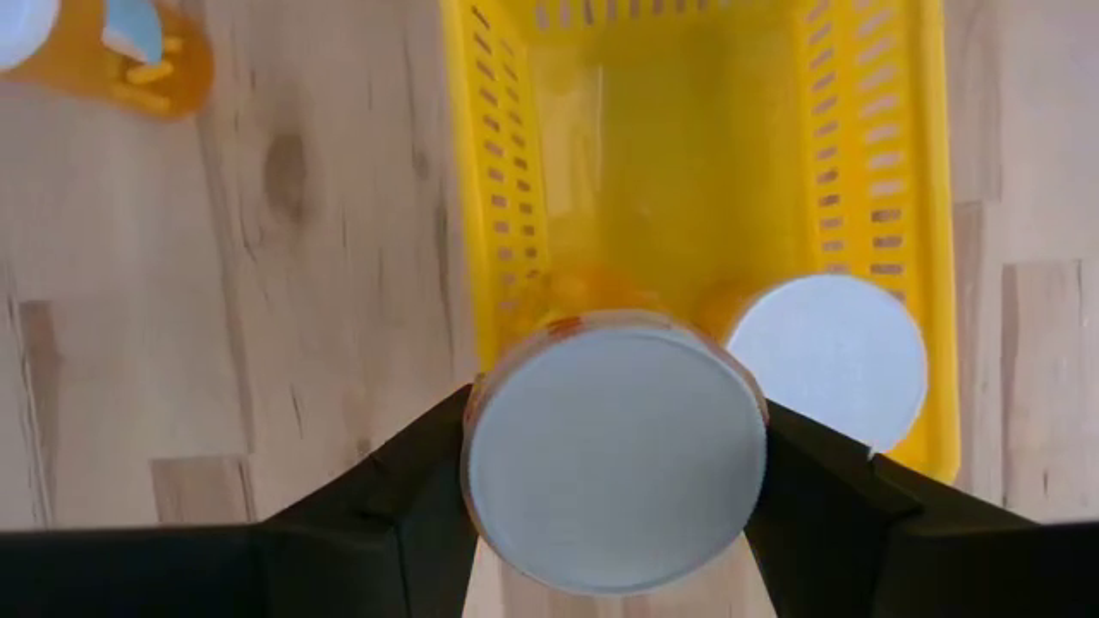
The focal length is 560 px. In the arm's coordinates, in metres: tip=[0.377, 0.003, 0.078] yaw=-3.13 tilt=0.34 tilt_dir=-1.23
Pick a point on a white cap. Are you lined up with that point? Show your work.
White cap: at (826, 340)
Where the gripper would land: (613, 404)
Offset right in the image: about 0.046 m
Offset up in the image: about 0.011 m
Image right, in the arm's axes = (cos(yaw), sin(yaw)) = (cos(-3.13), sin(-3.13)) = (-1.000, -0.012)
Image up, in the arm's axes = (-sin(yaw), cos(yaw)) = (0.012, -1.000)
Move = offset right * image right + offset up * image up = 0.046 * (-1.000, -0.012) + 0.011 * (0.012, -1.000) = (-0.046, -0.012) m
Goal = tip + move = (0.377, 0.003) + (-0.046, -0.012) = (0.331, -0.009) m
Length of the move = sqrt((-0.046)^2 + (-0.012)^2) = 0.048 m
Lined up (within 0.02 m)? 0.048 >= 0.02, so no
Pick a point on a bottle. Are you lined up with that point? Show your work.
Bottle: at (112, 50)
Where the gripper would land: (613, 404)
Offset right in the image: about -0.145 m
Offset up in the image: about 0.090 m
Image right, in the arm's axes = (cos(yaw), sin(yaw)) = (cos(-3.13), sin(-3.13)) = (-1.000, -0.012)
Image up, in the arm's axes = (-sin(yaw), cos(yaw)) = (0.012, -1.000)
Move = offset right * image right + offset up * image up = -0.145 * (-1.000, -0.012) + 0.090 * (0.012, -1.000) = (0.146, -0.088) m
Goal = tip + move = (0.377, 0.003) + (0.146, -0.088) = (0.523, -0.085) m
Length of the move = sqrt(0.146^2 + (-0.088)^2) = 0.170 m
Lined up (within 0.02 m)? 0.170 >= 0.02, so no
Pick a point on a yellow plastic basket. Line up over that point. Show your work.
Yellow plastic basket: at (704, 136)
Where the gripper would land: (613, 404)
Offset right in the image: about 0.028 m
Offset up in the image: about 0.073 m
Image right, in the arm's axes = (cos(yaw), sin(yaw)) = (cos(-3.13), sin(-3.13)) = (-1.000, -0.012)
Image up, in the arm's axes = (-sin(yaw), cos(yaw)) = (0.012, -1.000)
Move = offset right * image right + offset up * image up = 0.028 * (-1.000, -0.012) + 0.073 * (0.012, -1.000) = (-0.027, -0.073) m
Goal = tip + move = (0.377, 0.003) + (-0.027, -0.073) = (0.350, -0.070) m
Length of the move = sqrt((-0.027)^2 + (-0.073)^2) = 0.078 m
Already lined up (within 0.02 m)? 0.078 >= 0.02, so no
